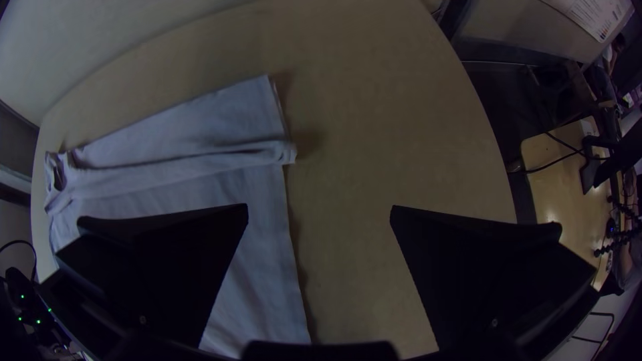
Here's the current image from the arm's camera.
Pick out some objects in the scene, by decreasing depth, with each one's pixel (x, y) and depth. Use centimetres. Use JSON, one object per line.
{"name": "wooden desk", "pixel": [380, 110], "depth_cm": 28.2}
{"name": "light grey t-shirt", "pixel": [231, 145], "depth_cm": 26.6}

